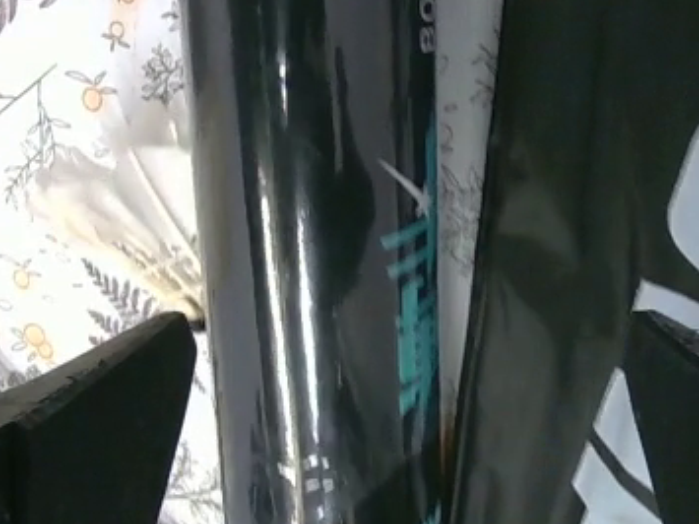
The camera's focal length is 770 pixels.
- the spot at pixel <558, 381> distance from the tube at pixel <306, 207>: 10 cm
- the spot at pixel <668, 138> / the spot at pixel <16, 190> distance: 24 cm
- further back: the tube at pixel <306, 207> or the spot at pixel <16, 190>: the spot at pixel <16, 190>
- Euclidean the spot at pixel <203, 65>–the spot at pixel <264, 467>: 10 cm
